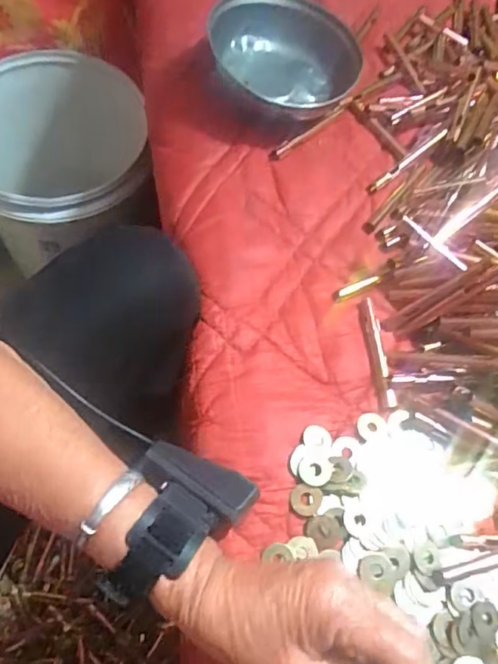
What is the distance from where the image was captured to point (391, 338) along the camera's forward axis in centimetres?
43.2

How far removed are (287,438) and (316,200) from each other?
21.1cm

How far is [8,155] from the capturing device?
2.872 ft

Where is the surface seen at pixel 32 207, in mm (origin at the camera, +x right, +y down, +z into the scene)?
(-269, -155, 666)

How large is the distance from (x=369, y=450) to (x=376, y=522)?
5.0cm

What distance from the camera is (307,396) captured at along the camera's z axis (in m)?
0.40

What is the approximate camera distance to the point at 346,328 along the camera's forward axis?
42.5 cm

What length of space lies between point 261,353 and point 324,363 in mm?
48

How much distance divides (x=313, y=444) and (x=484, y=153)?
30.1 cm

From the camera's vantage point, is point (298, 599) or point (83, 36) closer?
point (298, 599)

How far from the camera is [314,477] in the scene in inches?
14.47

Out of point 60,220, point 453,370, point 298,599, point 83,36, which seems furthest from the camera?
point 83,36

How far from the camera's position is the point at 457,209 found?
0.45 metres

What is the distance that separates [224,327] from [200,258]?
0.197 ft

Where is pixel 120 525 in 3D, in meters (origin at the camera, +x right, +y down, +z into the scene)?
(-0.068, 0.103, 0.284)

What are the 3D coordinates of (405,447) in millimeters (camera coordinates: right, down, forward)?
(111, 82, 390)

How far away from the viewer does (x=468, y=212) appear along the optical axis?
1.439ft

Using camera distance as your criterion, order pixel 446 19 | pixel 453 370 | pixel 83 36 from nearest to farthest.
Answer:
pixel 453 370 < pixel 446 19 < pixel 83 36

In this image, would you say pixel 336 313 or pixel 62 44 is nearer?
pixel 336 313

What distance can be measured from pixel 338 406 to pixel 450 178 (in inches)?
9.21

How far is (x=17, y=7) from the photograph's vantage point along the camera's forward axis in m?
0.74

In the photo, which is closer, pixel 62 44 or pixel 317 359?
pixel 317 359

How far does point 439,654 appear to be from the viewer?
337 mm
